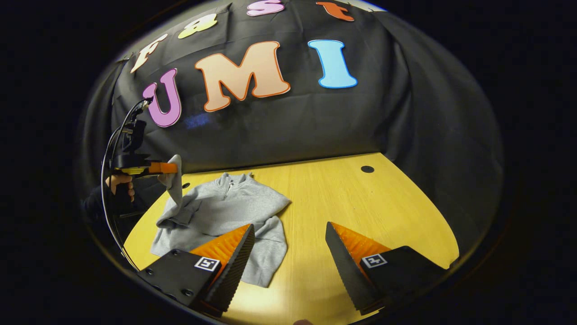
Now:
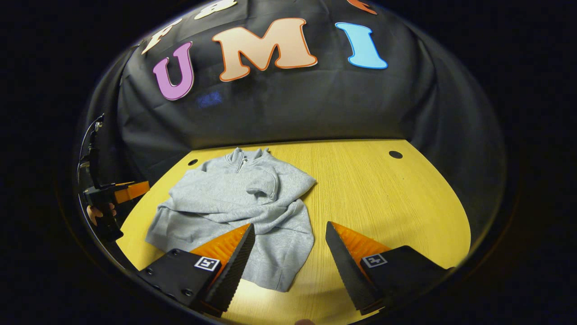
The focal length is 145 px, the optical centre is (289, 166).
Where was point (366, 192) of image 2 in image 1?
[334, 207]
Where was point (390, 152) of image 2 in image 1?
[362, 167]
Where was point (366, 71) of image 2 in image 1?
[336, 91]
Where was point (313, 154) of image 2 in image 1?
[290, 174]
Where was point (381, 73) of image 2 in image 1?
[350, 91]
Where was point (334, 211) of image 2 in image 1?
[305, 225]
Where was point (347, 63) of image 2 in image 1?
[318, 85]
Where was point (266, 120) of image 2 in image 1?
[248, 146]
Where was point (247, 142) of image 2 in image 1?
[233, 167]
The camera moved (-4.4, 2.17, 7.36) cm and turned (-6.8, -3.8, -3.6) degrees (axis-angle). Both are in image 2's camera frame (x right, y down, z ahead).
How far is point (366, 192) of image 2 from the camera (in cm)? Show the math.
Same point in image 1: (334, 207)
Lens distortion: too large to triangulate
Estimated depth ≈ 32.6 cm
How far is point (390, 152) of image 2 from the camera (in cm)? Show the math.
Same point in image 1: (362, 167)
Lens distortion: too large to triangulate
Estimated depth ≈ 46.4 cm
